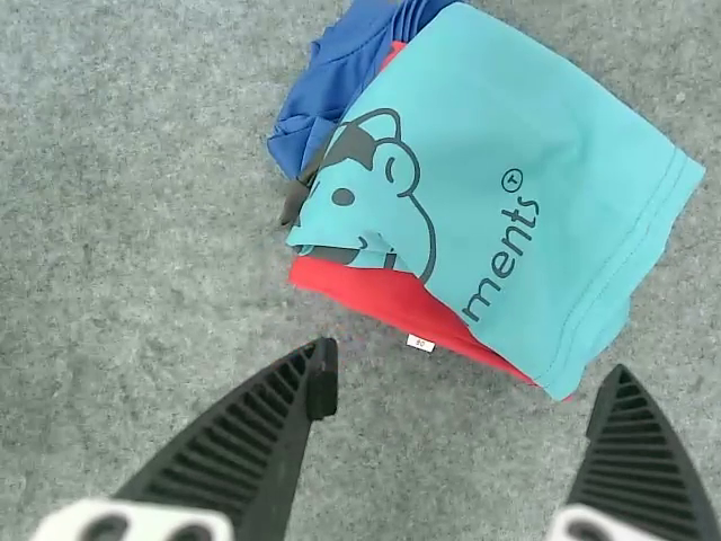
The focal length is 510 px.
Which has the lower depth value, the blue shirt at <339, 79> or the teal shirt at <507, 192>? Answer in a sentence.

Of the blue shirt at <339, 79> and the teal shirt at <507, 192>, the one in front from the camera's view is the teal shirt.

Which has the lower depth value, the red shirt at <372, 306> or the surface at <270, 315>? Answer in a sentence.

Of the red shirt at <372, 306> and the surface at <270, 315>, the one in front from the camera's view is the red shirt at <372, 306>.

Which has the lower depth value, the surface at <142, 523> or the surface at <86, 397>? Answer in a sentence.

Of the surface at <142, 523> and the surface at <86, 397>, the one in front from the camera's view is the surface at <142, 523>.

